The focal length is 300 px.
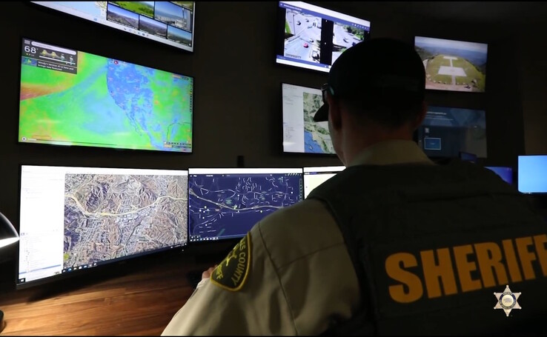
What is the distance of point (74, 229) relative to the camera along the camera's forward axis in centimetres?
95

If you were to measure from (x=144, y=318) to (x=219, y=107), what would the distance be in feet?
3.36

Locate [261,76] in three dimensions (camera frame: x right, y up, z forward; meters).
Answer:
(-0.07, 0.51, 1.65)

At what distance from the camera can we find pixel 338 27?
1.81 metres

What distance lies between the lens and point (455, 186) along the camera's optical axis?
0.63 m

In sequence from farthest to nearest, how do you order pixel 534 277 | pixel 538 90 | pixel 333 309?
pixel 538 90 > pixel 534 277 > pixel 333 309

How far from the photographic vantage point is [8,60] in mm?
1061

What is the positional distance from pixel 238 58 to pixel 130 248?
41.4 inches

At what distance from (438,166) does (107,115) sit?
1201 millimetres

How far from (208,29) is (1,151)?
1001 millimetres

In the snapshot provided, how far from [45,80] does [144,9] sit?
498mm

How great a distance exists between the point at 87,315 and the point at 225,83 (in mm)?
1150

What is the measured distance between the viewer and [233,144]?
157 cm

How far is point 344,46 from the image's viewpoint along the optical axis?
1850 millimetres

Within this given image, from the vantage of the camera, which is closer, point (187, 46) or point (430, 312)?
point (430, 312)

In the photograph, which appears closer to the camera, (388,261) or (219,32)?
(388,261)

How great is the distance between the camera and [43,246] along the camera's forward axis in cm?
89

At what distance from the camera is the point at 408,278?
532mm

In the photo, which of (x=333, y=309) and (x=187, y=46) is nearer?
(x=333, y=309)

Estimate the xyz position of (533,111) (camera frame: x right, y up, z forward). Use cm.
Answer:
(196, 43, 225)

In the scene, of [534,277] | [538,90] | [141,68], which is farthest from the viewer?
[538,90]

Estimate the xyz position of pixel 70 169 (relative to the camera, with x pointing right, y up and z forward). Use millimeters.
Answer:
(-653, -5, 956)

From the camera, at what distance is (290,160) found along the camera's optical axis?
1.74 m
